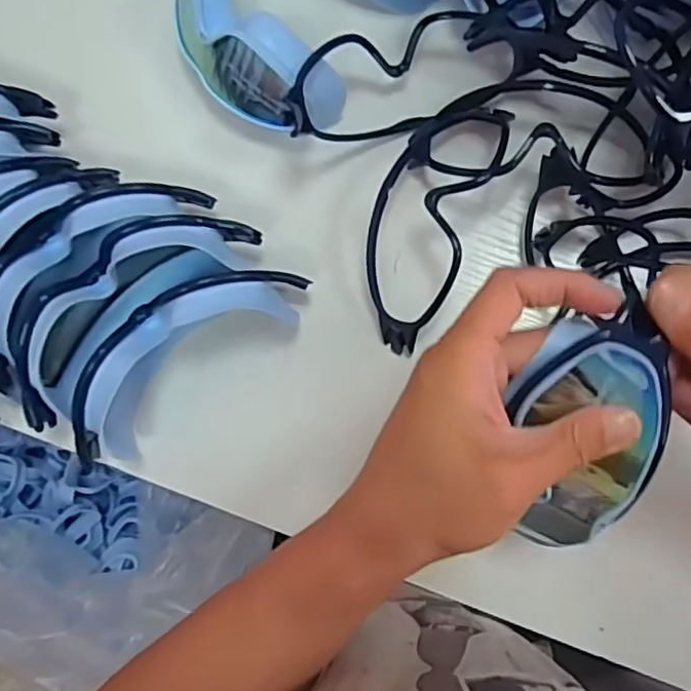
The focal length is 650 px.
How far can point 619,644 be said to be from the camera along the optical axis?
349 mm

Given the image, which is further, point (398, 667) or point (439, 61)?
point (439, 61)

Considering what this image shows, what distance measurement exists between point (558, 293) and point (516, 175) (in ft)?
0.56

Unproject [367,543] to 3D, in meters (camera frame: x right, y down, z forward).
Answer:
(0.010, 0.072, 0.236)

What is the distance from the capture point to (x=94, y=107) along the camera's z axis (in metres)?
0.43

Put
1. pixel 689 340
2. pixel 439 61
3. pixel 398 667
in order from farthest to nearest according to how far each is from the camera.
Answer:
pixel 439 61, pixel 398 667, pixel 689 340

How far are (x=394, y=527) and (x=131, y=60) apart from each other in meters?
0.34

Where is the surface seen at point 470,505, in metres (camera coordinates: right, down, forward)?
(0.044, 0.055, 0.216)

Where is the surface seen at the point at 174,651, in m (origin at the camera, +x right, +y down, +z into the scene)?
(-0.067, 0.127, 0.284)

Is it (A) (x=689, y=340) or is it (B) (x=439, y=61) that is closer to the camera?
(A) (x=689, y=340)

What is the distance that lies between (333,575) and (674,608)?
23.3cm

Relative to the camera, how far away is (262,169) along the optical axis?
1.371 ft

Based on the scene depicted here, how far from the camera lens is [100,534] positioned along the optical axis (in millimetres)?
1084

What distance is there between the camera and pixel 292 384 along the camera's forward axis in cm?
40.8

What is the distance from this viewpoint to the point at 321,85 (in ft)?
1.23

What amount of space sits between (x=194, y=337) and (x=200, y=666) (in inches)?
7.51

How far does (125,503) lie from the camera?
1.08 meters

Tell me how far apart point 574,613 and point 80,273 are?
33.4 centimetres

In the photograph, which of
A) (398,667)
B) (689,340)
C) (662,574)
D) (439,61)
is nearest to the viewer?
(689,340)

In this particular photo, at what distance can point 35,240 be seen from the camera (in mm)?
375

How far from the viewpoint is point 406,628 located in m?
0.31

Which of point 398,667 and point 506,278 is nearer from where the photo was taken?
point 506,278

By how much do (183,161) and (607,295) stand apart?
28.3 cm
